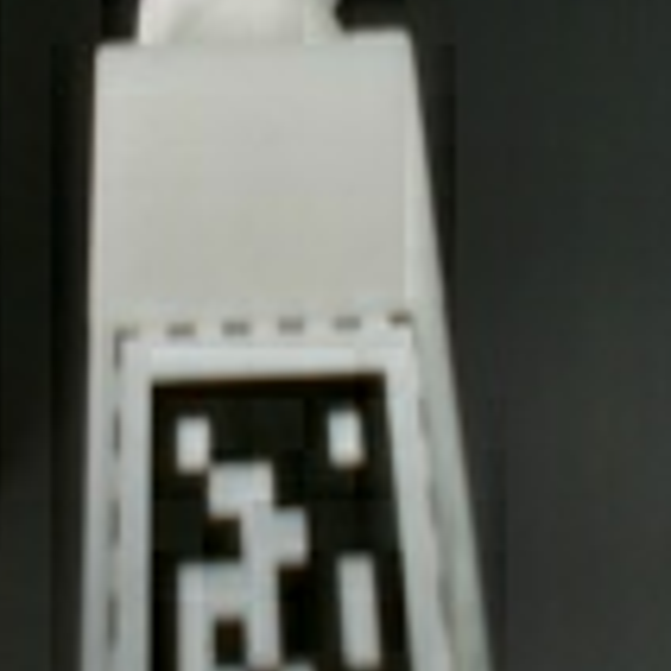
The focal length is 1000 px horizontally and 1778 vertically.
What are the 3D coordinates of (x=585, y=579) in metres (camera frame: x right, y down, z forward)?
(0.048, 0.027, 0.204)

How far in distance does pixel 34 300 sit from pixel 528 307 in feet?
0.327

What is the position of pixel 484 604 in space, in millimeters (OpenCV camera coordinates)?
(28, 29, 199)

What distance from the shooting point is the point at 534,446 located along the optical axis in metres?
0.206

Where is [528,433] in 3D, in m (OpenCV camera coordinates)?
(0.038, 0.011, 0.206)

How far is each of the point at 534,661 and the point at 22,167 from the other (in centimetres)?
11.4

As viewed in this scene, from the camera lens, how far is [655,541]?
0.682 ft

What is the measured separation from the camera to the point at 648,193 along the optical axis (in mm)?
219

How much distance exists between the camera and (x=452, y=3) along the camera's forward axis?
21.8 centimetres

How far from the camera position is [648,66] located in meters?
0.224

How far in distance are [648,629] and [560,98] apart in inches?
2.50

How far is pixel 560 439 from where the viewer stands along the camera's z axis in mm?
207

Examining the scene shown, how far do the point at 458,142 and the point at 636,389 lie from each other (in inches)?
1.77

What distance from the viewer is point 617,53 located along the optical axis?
22.3cm

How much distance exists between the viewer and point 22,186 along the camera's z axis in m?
0.193

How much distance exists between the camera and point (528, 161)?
21.5 cm
